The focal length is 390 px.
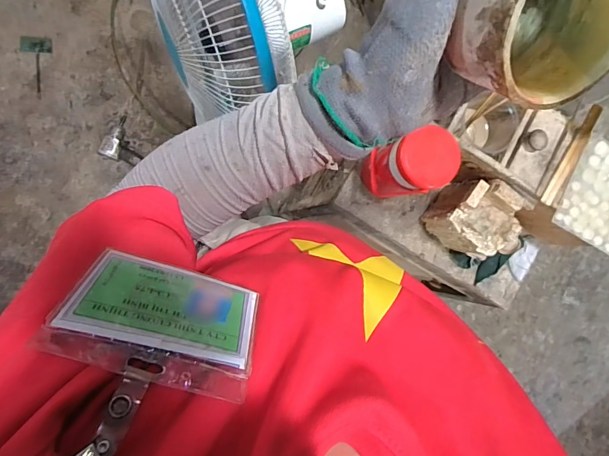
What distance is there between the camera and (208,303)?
0.227 m

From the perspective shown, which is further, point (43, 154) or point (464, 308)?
point (464, 308)

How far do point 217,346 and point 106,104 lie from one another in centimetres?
132.5

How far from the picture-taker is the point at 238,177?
0.266 metres

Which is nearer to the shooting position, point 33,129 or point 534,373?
point 33,129

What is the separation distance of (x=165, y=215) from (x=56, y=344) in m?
0.116

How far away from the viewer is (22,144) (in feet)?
3.998

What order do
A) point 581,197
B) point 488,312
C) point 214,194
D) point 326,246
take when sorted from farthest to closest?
point 488,312 > point 581,197 > point 326,246 > point 214,194

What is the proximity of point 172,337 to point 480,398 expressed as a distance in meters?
0.197

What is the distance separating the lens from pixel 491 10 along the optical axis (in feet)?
0.558

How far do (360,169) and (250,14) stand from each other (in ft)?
1.493

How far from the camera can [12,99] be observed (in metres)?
1.214

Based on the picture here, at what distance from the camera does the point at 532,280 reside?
1577mm

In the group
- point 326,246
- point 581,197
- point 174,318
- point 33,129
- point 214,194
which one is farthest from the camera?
point 33,129

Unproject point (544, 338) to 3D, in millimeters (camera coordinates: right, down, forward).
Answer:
(982, 454, 1619)

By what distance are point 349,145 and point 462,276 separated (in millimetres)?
740

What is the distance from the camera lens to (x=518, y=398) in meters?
0.277

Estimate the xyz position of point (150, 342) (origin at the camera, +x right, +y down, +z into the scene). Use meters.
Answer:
(-0.075, 0.056, 0.189)

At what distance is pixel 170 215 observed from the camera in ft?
0.904

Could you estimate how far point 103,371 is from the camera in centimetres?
17.0

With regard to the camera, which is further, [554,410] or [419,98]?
[554,410]

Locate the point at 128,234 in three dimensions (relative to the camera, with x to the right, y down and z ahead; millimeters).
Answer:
(-115, 5, 251)

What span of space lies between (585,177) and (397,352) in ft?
2.235
